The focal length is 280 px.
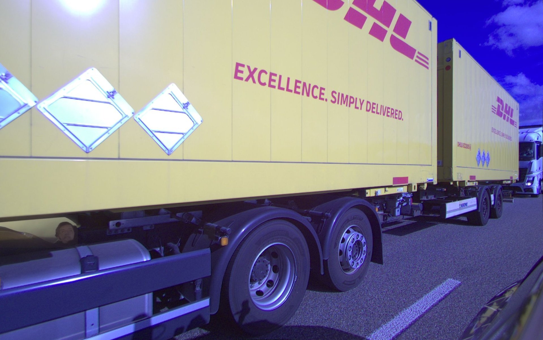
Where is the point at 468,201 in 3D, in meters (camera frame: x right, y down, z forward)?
(4.64, 0.76, 6.48)

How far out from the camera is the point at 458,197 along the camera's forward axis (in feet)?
23.8

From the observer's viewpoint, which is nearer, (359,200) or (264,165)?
(264,165)

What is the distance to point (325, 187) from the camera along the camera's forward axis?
297cm

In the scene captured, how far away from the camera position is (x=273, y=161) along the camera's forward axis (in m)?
2.51

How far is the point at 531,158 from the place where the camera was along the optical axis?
1519 cm

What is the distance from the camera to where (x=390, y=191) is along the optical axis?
402cm

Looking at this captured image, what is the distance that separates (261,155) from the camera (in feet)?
7.98

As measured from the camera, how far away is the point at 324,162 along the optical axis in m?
2.95

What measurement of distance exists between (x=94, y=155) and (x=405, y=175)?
13.1 ft

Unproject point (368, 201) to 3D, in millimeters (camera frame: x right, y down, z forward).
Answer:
(1731, 571, 4850)

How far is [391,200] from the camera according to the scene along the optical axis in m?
4.69

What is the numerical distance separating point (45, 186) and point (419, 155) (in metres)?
4.72

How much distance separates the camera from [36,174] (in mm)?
1443

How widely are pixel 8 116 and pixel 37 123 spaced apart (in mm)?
111

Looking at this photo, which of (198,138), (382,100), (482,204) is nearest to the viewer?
(198,138)

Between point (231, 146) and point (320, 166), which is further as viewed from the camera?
point (320, 166)

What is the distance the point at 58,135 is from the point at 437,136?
17.9ft

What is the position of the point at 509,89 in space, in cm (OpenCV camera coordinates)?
(799, -244, 928)

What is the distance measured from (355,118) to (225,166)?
187 cm

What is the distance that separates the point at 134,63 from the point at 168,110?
33cm

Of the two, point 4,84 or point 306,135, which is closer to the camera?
point 4,84

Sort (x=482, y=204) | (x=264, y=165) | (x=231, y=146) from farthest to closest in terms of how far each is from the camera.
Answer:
1. (x=482, y=204)
2. (x=264, y=165)
3. (x=231, y=146)
